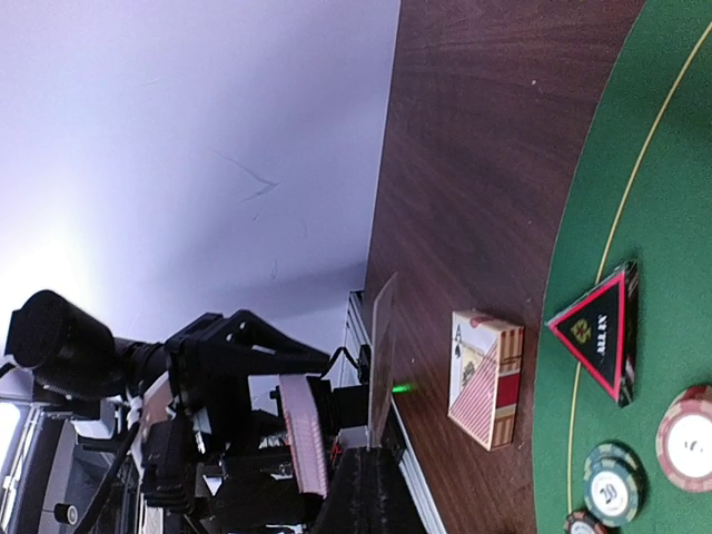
Q1. What depth does the camera see the point at (197, 339) at?
A1. 21.0 centimetres

Q2. Estimate the distance that separates the point at (465, 482) and the point at (205, 317).
A2. 26.8 centimetres

Q3. What's the depth to the point at (465, 482)?
A3. 30.0 centimetres

Q4. Find the distance between the point at (375, 145) and the camera.
A4. 52.8 centimetres

